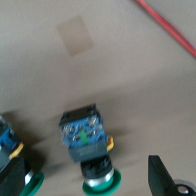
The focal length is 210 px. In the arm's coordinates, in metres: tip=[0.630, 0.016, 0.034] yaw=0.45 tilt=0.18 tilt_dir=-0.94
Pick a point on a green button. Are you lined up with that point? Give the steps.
Green button: at (86, 150)
Going straight down, the gripper lands at: (88, 147)
Gap right in the image ≈ -0.001 m
Gap up in the image ≈ -0.004 m
Image right, in the arm's axes = (cos(yaw), sin(yaw)) = (cos(0.45), sin(0.45)) = (0.900, 0.435)
Image up, in the arm's axes = (-sin(yaw), cos(yaw)) = (-0.435, 0.900)
Move = gap right × image right + gap up × image up = -0.001 × (0.900, 0.435) + (-0.004) × (-0.435, 0.900) = (0.001, -0.004) m
Goal = tip + move = (0.630, 0.016) + (0.001, -0.004) = (0.631, 0.012) m
Length of the move = √(0.001² + (-0.004)²) = 0.004 m
Lined up (within 0.02 m)? 0.004 < 0.02, so yes
